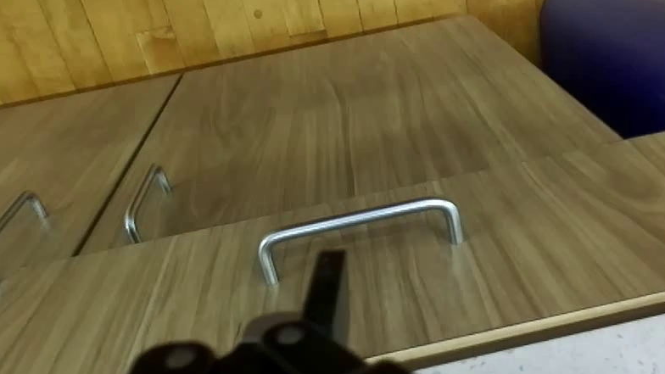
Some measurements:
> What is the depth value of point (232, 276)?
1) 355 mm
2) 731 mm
1)
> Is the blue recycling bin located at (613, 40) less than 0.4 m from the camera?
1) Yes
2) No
2)
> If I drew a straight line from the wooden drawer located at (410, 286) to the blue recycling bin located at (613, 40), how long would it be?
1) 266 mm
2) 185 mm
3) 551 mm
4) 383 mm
3)
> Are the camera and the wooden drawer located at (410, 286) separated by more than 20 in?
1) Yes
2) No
2)
